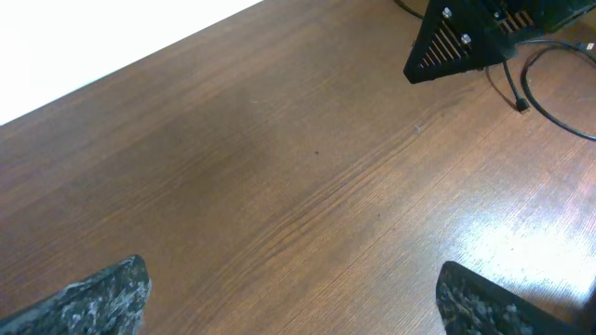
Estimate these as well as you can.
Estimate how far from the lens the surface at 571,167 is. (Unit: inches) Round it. Roughly 19 in
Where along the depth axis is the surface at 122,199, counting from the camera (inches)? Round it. Roughly 16 in
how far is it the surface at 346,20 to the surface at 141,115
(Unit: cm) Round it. Roughly 43 cm
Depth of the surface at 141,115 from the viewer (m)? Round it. Roughly 0.48 m
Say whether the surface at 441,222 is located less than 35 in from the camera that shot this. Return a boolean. True
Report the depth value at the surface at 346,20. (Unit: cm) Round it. Roughly 61 cm
